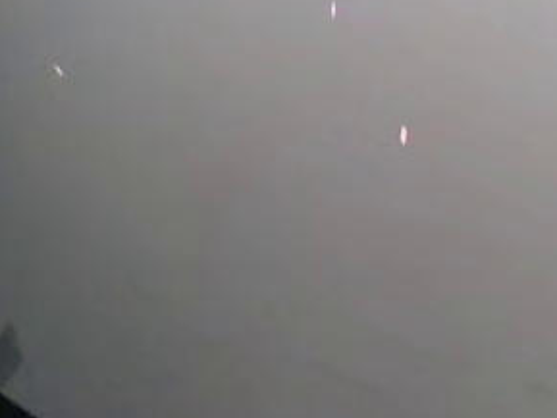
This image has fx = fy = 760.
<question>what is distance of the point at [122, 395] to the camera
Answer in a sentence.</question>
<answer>The range from the camera to the point at [122, 395] is 72.0 cm.</answer>
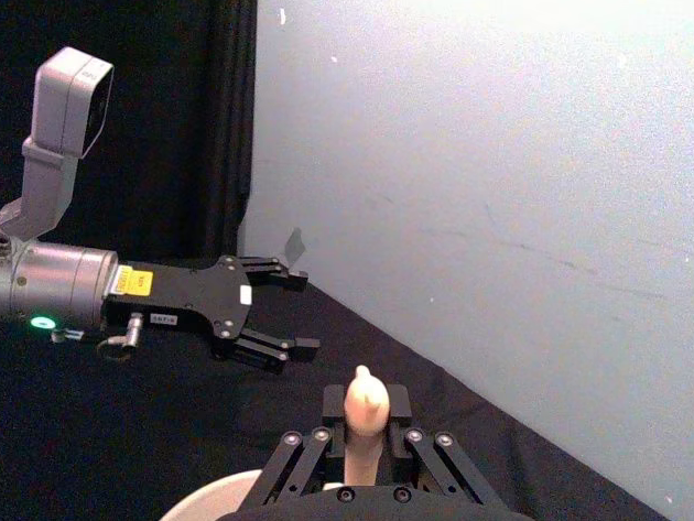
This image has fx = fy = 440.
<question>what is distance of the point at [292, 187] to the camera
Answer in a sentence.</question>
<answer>The range from the camera to the point at [292, 187] is 79.2 cm.</answer>
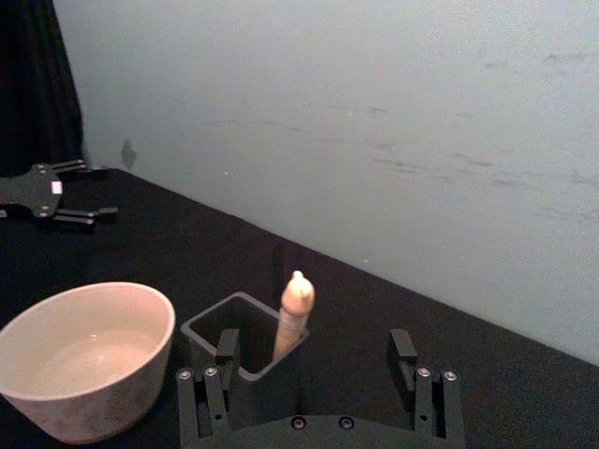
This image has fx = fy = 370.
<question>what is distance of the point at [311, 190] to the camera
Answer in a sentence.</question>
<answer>The range from the camera to the point at [311, 190] is 54.2 cm.</answer>
